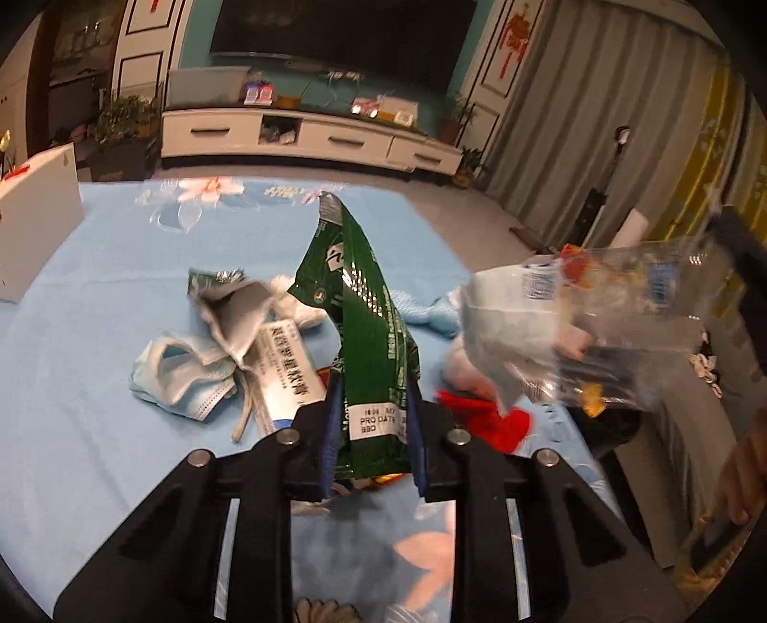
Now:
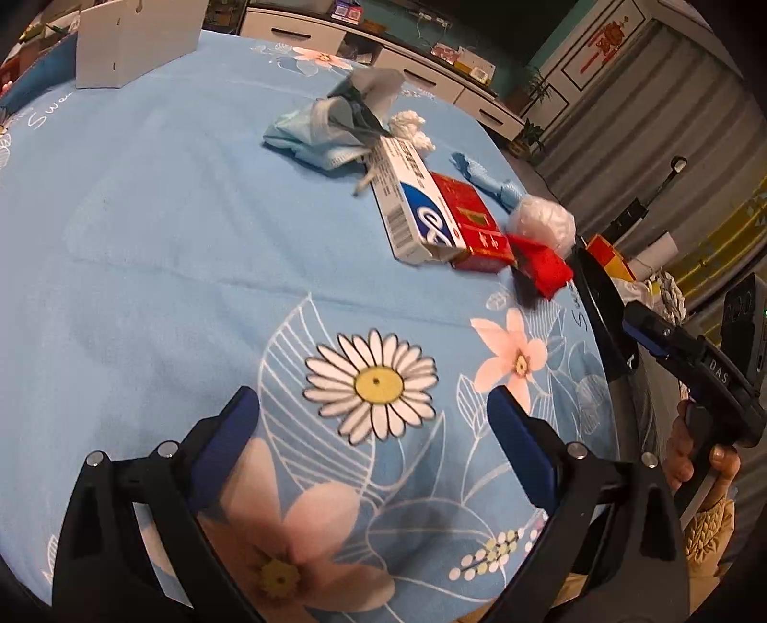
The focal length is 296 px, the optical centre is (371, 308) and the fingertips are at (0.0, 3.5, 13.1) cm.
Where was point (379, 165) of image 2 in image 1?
[254, 390]
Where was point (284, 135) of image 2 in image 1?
[142, 390]
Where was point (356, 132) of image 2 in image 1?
[211, 366]
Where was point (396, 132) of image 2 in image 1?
[273, 315]
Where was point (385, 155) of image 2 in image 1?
[255, 375]
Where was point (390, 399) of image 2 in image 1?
out of view
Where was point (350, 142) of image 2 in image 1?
[211, 379]
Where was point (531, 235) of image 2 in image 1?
[473, 388]
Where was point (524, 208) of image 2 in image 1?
[457, 356]
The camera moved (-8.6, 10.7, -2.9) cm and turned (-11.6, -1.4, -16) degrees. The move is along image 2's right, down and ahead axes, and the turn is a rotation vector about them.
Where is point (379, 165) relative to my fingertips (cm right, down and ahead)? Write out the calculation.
Same point in image 1: (254, 390)
Lens distortion: too large to triangulate
Depth ≈ 21.3 cm
Right of the camera ≈ 0.6 cm
Down from the camera ≈ -11.2 cm
From the fingertips = (right, down, depth) - fingertips = (0.6, -11.2, 21.3) - (0.0, 3.5, 13.1) = (0.6, -14.7, 8.2) cm
Is that point where the fingertips would close? no
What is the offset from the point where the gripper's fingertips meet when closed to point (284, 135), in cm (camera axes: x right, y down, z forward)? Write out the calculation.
Same point in image 1: (142, 390)
Lens distortion: too large to triangulate
Depth ≈ 18.2 cm
Right of the camera ≈ -6.4 cm
Down from the camera ≈ -12.6 cm
From the fingertips = (right, down, depth) - fingertips = (-6.4, -12.6, 18.2) - (0.0, 3.5, 13.1) = (-6.4, -16.1, 5.1) cm
Is that point where the fingertips would close? no
